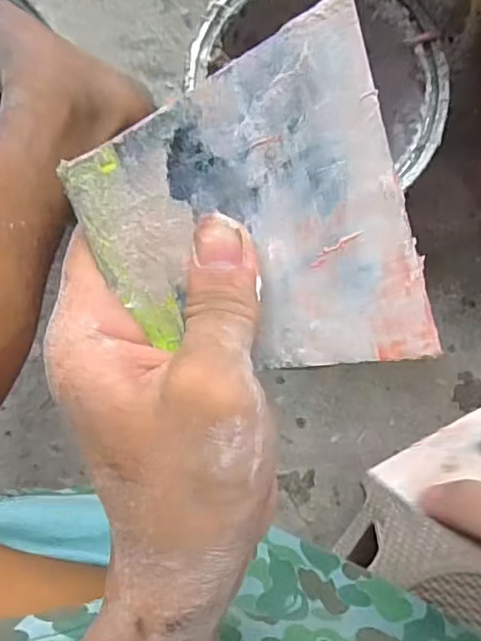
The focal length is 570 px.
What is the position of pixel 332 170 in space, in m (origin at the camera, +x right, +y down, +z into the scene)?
(0.029, -0.048, 0.186)

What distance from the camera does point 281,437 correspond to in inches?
22.98

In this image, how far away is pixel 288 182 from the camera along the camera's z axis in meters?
0.187

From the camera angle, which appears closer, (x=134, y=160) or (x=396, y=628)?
(x=134, y=160)

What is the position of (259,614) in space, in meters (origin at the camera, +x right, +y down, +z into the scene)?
(0.010, 0.161, 0.312)

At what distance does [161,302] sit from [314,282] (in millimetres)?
52

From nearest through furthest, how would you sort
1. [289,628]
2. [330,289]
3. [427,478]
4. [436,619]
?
[330,289] → [427,478] → [289,628] → [436,619]

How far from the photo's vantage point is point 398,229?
0.623 ft

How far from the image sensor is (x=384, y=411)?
58.4cm

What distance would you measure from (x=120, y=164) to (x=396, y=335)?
4.25 inches

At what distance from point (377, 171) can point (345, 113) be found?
0.068 feet

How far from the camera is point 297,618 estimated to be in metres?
0.314

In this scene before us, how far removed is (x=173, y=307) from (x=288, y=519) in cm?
45.0

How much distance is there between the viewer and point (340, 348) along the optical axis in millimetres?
203

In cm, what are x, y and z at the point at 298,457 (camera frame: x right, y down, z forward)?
(5.9, 13.9, 58.3)

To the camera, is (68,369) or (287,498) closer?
(68,369)

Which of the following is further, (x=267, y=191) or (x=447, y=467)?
(x=447, y=467)

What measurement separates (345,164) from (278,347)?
6.5cm

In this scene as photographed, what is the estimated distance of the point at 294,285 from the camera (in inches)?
7.73

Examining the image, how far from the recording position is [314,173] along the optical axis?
7.33 inches

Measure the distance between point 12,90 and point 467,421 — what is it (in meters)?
0.410

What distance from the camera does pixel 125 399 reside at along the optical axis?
0.545 ft

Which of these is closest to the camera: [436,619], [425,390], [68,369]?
[68,369]
